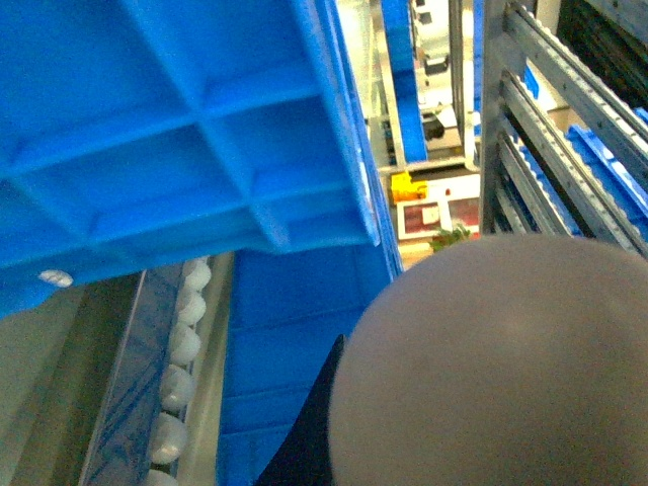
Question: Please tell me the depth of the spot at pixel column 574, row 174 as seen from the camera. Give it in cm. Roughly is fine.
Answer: 71 centimeters

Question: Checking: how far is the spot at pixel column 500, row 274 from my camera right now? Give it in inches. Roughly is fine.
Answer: 3 inches

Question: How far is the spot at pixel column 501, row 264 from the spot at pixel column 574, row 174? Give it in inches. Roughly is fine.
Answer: 30 inches

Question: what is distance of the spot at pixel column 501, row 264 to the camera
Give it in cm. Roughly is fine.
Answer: 7 centimeters

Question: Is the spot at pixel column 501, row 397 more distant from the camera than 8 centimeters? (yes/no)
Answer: no

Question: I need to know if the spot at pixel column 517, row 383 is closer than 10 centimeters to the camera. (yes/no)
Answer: yes

